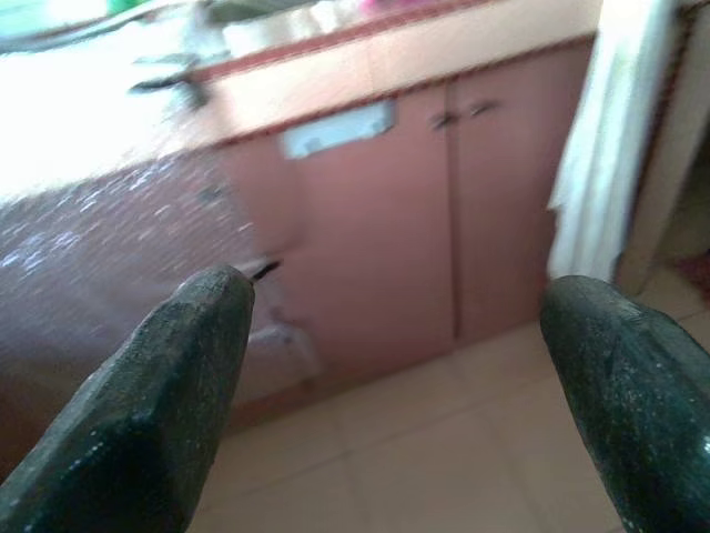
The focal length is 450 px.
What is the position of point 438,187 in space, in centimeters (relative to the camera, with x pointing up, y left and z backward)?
(12.1, -14.4, -74.7)

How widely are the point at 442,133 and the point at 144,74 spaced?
413 millimetres

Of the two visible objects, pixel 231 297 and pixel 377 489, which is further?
pixel 377 489

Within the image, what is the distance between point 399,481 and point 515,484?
0.703 feet

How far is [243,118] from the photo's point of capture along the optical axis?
0.514 meters

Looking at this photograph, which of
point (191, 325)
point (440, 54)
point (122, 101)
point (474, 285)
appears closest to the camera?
point (191, 325)

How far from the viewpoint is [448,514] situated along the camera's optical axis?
807 millimetres

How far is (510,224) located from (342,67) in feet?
1.613

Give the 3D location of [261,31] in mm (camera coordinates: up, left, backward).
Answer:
(254, 103, -493)

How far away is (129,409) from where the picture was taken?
5.8 centimetres

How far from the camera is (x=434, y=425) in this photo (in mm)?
895

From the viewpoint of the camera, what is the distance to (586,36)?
2.027 feet

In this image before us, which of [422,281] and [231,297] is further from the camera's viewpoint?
[422,281]

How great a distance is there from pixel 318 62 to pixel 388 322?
57.4 centimetres

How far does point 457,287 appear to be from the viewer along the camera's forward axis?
3.046ft

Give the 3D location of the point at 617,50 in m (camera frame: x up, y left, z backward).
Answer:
(0.306, -0.389, -0.645)

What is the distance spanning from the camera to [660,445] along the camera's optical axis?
0.063m

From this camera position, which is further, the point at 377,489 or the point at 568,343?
the point at 377,489

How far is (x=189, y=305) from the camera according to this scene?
76 mm

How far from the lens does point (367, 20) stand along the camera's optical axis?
49.1cm

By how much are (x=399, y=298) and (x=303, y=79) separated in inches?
19.90

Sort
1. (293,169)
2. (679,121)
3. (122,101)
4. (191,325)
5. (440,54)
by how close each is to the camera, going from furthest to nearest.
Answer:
(679,121)
(293,169)
(440,54)
(122,101)
(191,325)

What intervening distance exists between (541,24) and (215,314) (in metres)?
0.641
